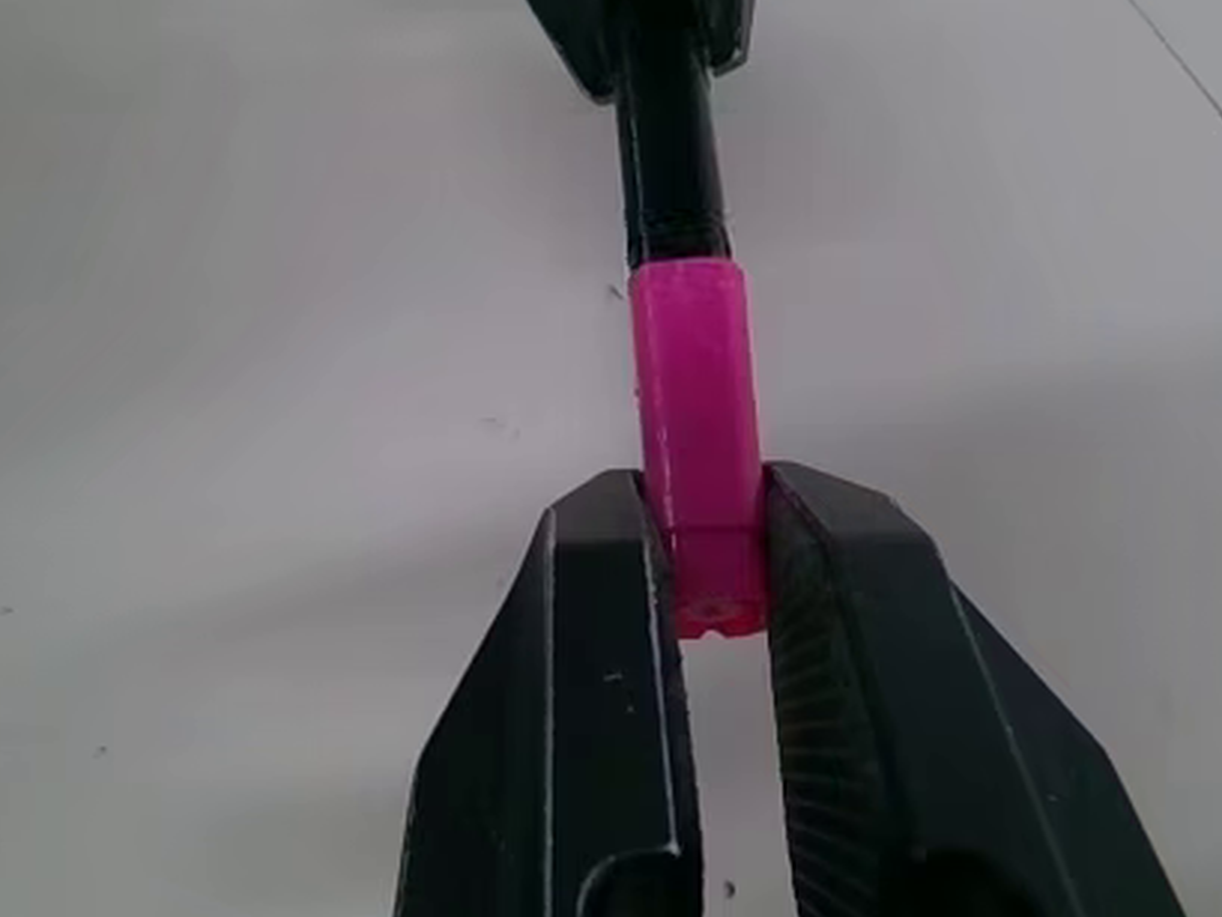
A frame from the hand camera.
the small bright pink cap at (688, 410) → the marker at (664, 186) length: 21 mm
the small bright pink cap at (688, 410) end-to-end length: 32 mm
